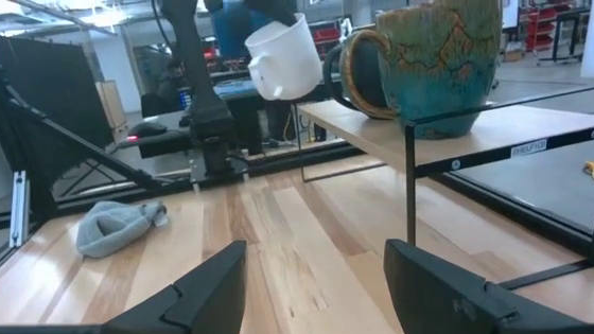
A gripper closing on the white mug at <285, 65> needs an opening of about 10 centimeters.
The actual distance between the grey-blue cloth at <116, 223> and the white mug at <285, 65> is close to 35 centimeters.
